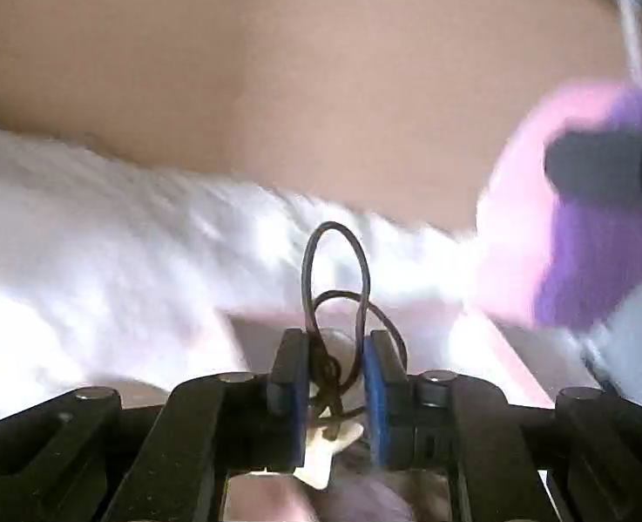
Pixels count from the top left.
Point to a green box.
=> not visible
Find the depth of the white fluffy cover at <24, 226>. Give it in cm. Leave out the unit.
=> 31.2
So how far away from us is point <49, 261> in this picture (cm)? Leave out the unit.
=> 32.0
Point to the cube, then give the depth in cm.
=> not visible
